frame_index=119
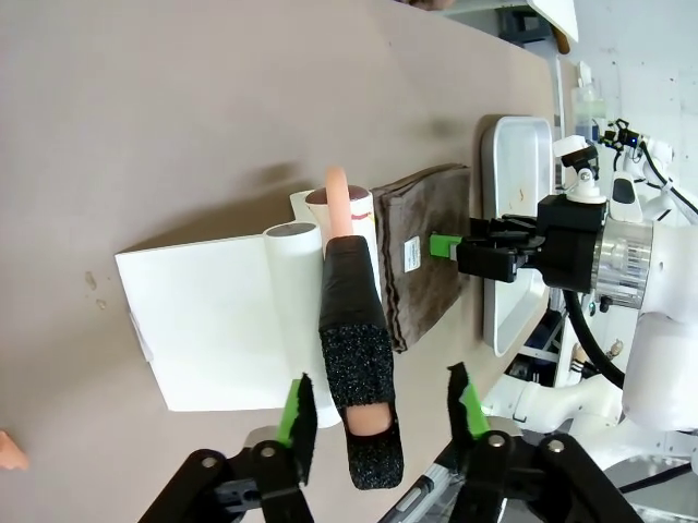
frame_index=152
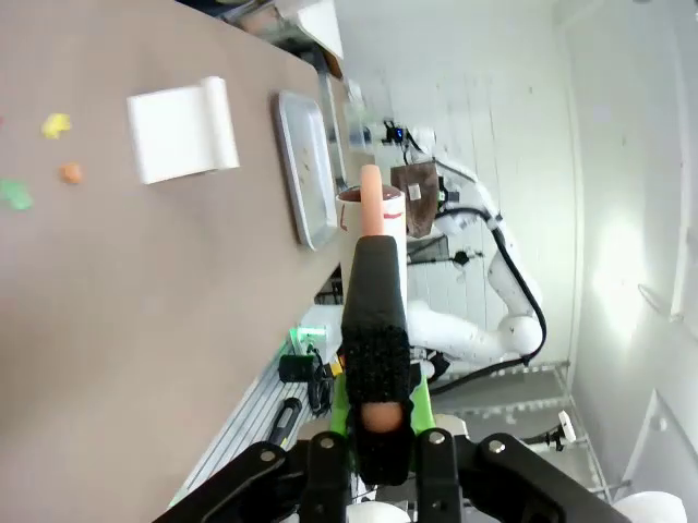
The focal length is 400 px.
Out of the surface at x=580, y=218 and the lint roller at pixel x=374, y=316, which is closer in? Of the surface at x=580, y=218 and the lint roller at pixel x=374, y=316, the shallower in depth is the lint roller at pixel x=374, y=316.
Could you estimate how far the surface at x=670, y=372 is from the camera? From where the picture was taken, the surface at x=670, y=372 is about 1902 mm away.
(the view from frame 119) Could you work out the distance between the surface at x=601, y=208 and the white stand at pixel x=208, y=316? The distance from the surface at x=601, y=208 to the white stand at pixel x=208, y=316 is 324 mm.
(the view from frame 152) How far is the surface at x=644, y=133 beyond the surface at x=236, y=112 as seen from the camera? Compared with the surface at x=236, y=112, the surface at x=644, y=133 is farther from the lens by 1482 mm.
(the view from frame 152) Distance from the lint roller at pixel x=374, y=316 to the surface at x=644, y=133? The 3D distance between the surface at x=644, y=133 and the lint roller at pixel x=374, y=316 comes to 3022 mm.
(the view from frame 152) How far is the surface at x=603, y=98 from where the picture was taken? The depth at the surface at x=603, y=98 is 2623 mm.
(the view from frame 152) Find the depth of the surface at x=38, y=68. The range from the camera to the surface at x=38, y=68 is 240 mm.
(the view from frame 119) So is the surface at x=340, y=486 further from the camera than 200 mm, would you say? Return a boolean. True
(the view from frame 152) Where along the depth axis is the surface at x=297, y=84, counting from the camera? Seen from the camera, the surface at x=297, y=84 lies at a depth of 937 mm.
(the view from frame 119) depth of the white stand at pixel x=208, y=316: The white stand at pixel x=208, y=316 lies at roughly 195 mm from the camera.
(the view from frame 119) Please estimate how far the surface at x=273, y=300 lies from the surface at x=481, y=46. A string stretched from the surface at x=273, y=300 to the surface at x=481, y=46 would measure 466 mm.
